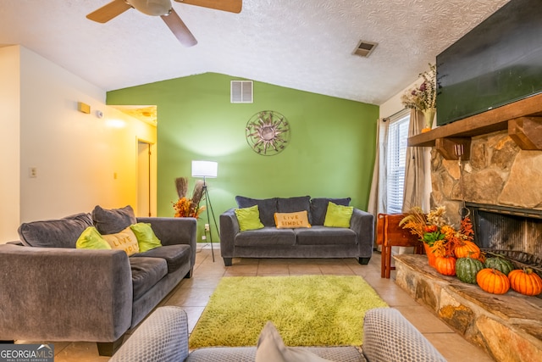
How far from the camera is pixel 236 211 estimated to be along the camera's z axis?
150 inches

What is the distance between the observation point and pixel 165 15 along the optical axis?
199 cm

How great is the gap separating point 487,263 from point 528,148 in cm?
92

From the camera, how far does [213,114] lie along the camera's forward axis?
4.48 metres

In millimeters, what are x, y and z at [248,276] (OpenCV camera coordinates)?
(-260, 1110, 3062)

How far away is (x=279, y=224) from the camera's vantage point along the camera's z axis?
12.5 ft

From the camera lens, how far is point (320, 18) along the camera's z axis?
252 cm

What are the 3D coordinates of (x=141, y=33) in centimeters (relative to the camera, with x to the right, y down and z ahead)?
(-149, -170, 305)

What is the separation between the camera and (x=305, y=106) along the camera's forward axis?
450 cm

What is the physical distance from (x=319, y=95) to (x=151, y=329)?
4261 millimetres

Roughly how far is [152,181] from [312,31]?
4905 mm

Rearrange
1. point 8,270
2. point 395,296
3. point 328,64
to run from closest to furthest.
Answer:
point 8,270 < point 395,296 < point 328,64

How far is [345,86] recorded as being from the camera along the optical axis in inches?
156

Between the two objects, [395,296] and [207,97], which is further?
[207,97]

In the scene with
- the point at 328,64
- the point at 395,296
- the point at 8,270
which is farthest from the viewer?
the point at 328,64

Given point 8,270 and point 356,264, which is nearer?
point 8,270

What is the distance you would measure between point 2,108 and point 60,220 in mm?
1828

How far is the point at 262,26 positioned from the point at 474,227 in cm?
290

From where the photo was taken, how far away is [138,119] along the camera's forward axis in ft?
18.3

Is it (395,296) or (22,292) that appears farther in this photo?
(395,296)

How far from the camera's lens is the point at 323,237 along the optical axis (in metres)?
3.46

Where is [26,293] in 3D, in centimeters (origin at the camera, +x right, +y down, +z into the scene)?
(-149, 68, 161)

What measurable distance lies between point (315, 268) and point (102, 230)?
2.42m
